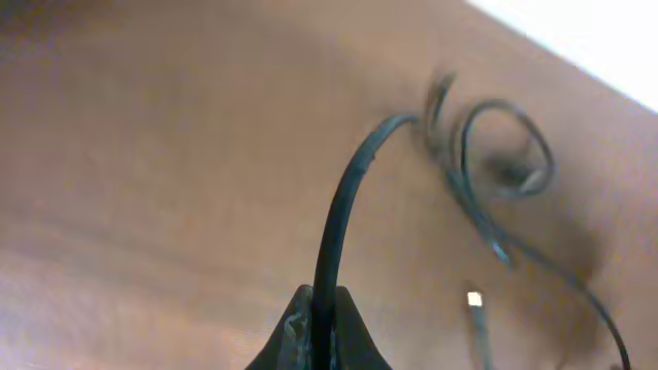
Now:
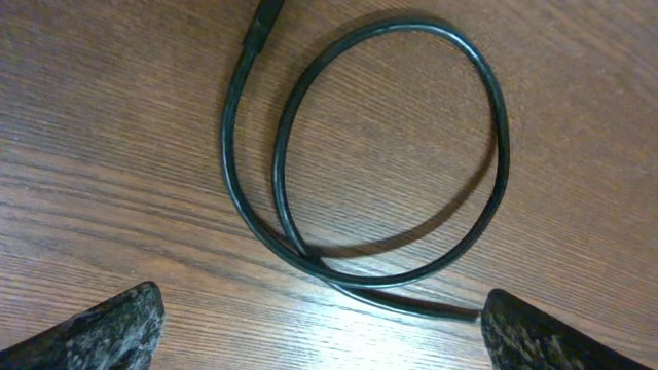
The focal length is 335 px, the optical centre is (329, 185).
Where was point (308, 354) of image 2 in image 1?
out of view
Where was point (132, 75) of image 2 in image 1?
[449, 284]
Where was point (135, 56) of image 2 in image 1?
[450, 276]
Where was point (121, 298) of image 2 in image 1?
on the gripper
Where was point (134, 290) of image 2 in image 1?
on the gripper
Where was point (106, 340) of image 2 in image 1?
on the gripper
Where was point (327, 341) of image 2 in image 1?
out of view
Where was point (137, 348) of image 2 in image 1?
on the gripper
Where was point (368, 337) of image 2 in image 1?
out of view
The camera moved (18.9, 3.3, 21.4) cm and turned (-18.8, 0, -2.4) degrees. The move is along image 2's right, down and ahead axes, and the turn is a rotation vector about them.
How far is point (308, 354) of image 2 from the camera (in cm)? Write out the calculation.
Match in image 1: out of view, so can't triangulate
Estimated depth: about 17.3 cm
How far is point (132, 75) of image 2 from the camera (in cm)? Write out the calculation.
Match in image 1: (449, 284)
Lens distortion: small
Without the rotation = (449, 284) rotated by (18.8, 0, 2.4) degrees = (442, 176)
Disparity in x = 442 - 132 = 310 px
Pixels from centre = 442 - 329 = 113 px
Depth = (focal length * move right - pixels from centre * move ahead) / disparity = (335 * 18.9 - 113 * 21.4) / 310 = (6331.5 - 2418.2) / 310 = 3913.3 / 310 = 12.6 cm
